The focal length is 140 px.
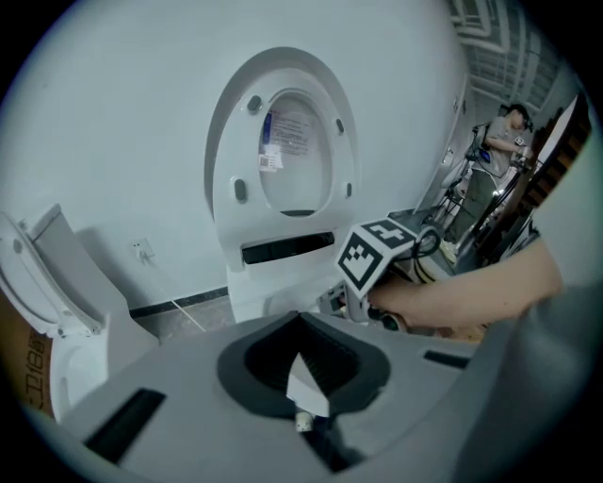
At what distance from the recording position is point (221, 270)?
1.992ft

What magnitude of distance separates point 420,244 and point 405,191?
4.598ft

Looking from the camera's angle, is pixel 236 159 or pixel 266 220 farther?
pixel 266 220

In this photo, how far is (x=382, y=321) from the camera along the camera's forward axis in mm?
148

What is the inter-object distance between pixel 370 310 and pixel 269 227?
25.1 cm

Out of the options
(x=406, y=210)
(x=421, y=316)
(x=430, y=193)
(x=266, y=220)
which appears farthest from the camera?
(x=430, y=193)

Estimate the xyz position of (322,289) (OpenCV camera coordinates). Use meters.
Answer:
(0.088, 0.185, 0.532)

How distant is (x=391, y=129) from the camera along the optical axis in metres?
0.57

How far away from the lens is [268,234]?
1.071ft

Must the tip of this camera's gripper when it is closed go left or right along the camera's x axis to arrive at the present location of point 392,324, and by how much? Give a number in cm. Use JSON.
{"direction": "right", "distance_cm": 10.5}

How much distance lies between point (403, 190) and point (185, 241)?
5.135ft

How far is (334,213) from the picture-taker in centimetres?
39.2

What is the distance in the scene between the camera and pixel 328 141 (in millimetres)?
333

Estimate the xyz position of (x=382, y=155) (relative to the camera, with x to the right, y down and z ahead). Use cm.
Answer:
(46.0, -48.4, 66.3)

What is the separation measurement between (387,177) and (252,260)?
98.3cm

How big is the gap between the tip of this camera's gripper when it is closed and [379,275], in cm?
7.5

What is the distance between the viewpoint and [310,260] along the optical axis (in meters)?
0.43

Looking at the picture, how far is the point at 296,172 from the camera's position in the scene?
372 mm

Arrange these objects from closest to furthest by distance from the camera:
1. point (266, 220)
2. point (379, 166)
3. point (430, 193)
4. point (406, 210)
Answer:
1. point (266, 220)
2. point (379, 166)
3. point (406, 210)
4. point (430, 193)

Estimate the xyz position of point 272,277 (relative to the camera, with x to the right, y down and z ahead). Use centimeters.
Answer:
(-7.6, 10.2, 38.7)

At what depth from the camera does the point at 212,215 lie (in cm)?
25.3

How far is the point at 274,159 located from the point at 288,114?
12.4 cm

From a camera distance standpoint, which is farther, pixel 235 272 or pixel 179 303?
pixel 179 303

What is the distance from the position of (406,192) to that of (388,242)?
1.47 m

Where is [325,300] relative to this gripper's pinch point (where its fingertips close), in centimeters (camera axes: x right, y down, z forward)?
(3.8, 5.3, 13.2)

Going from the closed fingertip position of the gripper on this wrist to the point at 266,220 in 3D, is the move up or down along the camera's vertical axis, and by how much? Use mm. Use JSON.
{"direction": "up", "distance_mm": 99}

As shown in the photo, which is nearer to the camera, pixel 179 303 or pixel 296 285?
pixel 296 285
